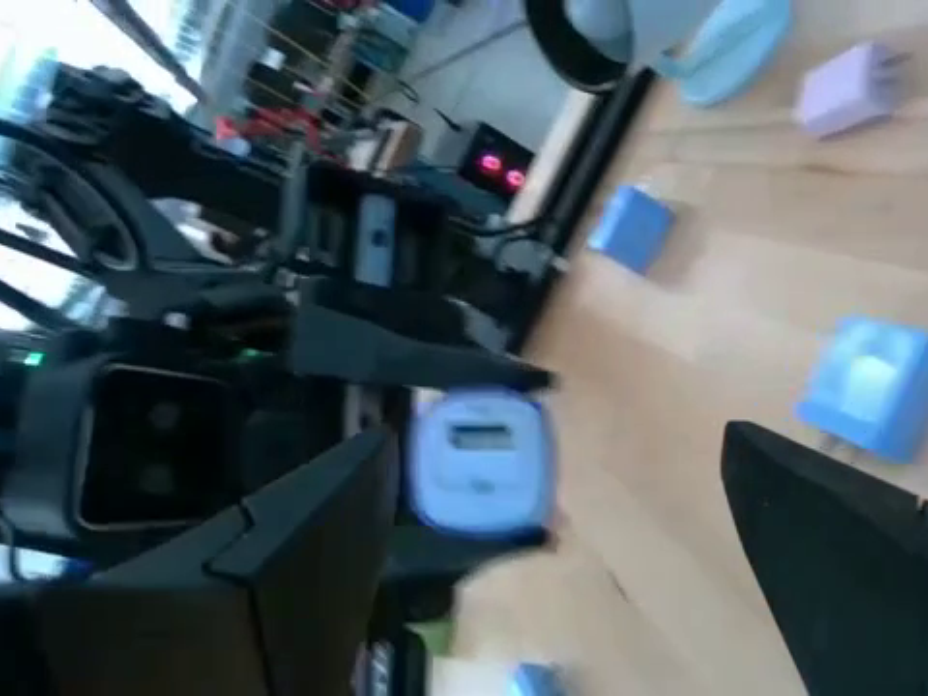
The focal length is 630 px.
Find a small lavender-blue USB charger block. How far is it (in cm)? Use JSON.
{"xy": [882, 379], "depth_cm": 27.2}
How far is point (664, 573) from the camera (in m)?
0.371
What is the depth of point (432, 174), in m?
2.064
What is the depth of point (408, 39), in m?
6.059
